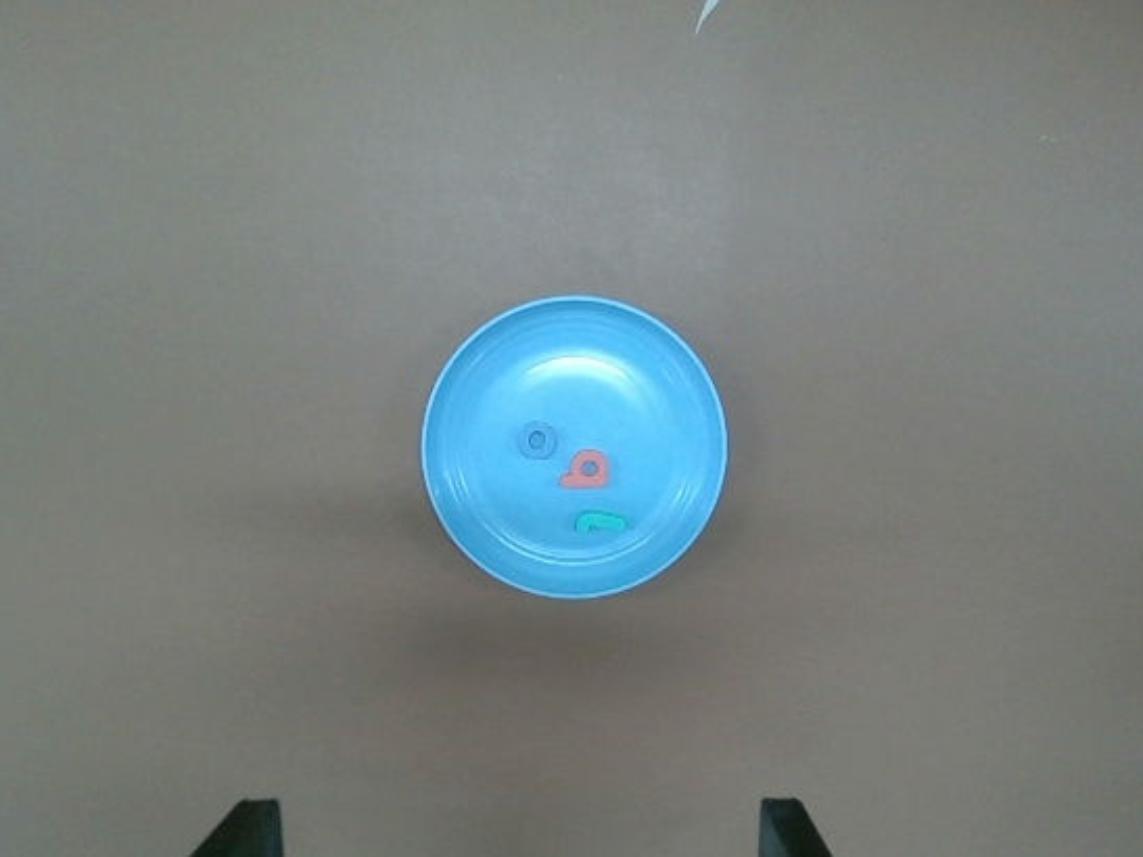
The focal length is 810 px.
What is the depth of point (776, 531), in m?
0.564
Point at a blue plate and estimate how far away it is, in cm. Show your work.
Location: (575, 427)
Edges: (423, 447), (726, 447)
Span in the image = 726 - 423 = 303 px
Actual span ≈ 19.7 cm
Depth = focal length * actual span / span in the image = 810 * 19.7 / 303 = 52.7 cm
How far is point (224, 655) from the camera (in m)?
0.574
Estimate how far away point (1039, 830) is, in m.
0.620
